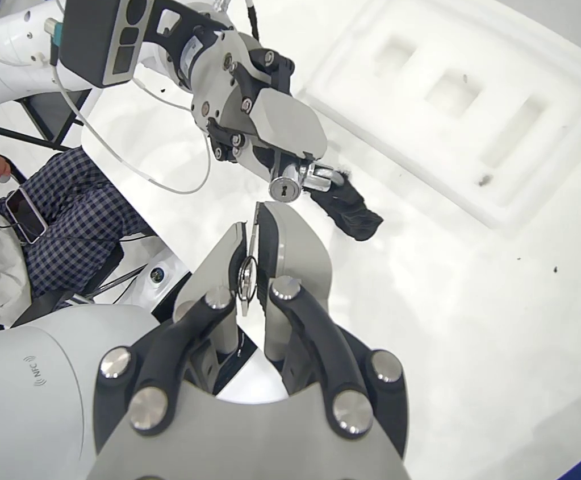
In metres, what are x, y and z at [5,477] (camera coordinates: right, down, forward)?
(-0.270, 0.231, 0.212)

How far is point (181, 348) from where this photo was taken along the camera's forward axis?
0.07m

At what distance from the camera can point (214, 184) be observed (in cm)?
45.8

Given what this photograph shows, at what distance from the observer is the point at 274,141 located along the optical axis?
0.517ft

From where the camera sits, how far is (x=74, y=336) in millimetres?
334

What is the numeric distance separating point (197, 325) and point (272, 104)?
140mm

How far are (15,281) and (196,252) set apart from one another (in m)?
0.55

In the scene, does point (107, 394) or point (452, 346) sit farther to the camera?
point (452, 346)

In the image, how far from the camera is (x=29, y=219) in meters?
0.64

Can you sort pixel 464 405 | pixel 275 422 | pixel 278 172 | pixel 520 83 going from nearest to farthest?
pixel 275 422 → pixel 278 172 → pixel 520 83 → pixel 464 405

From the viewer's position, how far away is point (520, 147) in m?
0.33

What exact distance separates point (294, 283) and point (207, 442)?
0.05 m

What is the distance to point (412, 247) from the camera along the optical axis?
390mm

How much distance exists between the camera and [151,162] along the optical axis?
0.49 metres

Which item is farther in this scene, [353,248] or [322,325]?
[353,248]

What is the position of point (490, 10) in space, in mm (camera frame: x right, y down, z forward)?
(262, -296, 329)

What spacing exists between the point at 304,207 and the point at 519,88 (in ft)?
1.01
